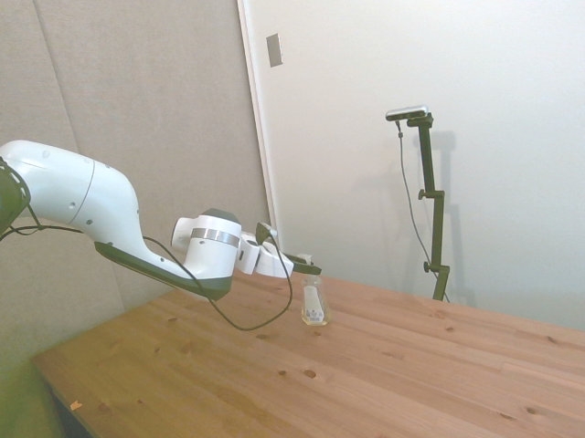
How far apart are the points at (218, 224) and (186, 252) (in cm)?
13.1
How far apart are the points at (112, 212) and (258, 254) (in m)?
0.32
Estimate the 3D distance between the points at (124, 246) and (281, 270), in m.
0.33
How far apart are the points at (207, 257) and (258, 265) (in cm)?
12.9
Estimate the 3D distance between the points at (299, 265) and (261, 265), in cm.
11.7
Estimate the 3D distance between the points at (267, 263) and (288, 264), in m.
0.05
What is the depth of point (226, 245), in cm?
69.3
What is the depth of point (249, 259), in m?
0.76
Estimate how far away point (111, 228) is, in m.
0.53
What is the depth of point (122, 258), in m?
0.56
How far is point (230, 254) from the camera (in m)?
0.70
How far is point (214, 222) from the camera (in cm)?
69.3
